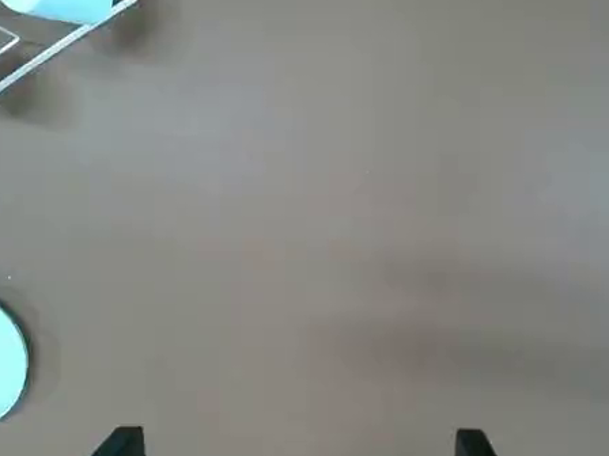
distance from camera to the surface at (197, 193): 645 mm
camera range to the surface at (549, 219): 621 mm
distance camera to the surface at (408, 154): 626 mm
the surface at (234, 154) distance from lens: 639 mm
the surface at (30, 171) depth estimate: 656 mm
